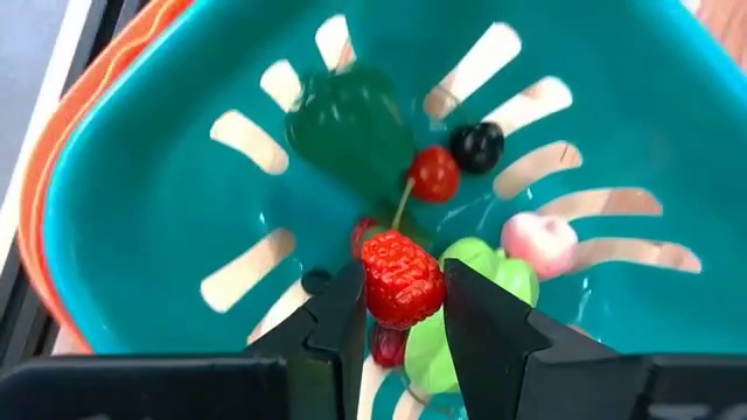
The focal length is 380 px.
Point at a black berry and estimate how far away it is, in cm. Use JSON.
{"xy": [476, 145], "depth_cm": 16.8}
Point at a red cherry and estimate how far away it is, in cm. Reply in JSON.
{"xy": [434, 173], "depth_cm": 16.7}
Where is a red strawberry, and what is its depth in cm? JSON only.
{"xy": [403, 278], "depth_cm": 9.9}
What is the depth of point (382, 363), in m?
0.176
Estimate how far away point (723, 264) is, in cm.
12.6
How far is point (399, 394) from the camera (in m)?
0.188
